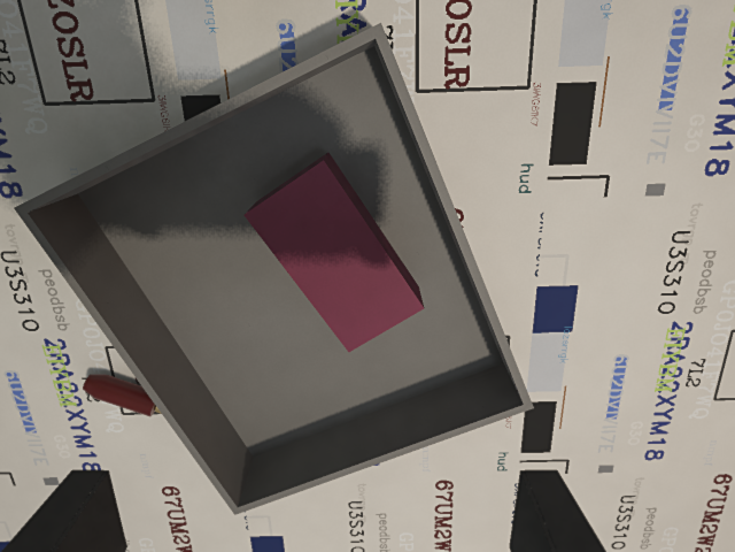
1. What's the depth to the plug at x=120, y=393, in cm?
24.4 centimetres
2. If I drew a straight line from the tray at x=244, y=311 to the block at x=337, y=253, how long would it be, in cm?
6.4 centimetres
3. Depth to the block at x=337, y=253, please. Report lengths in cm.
20.1 centimetres
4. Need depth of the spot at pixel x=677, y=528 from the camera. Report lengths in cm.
28.9 centimetres
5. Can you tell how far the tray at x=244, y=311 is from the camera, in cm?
23.7 centimetres
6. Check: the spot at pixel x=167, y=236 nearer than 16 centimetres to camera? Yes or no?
no
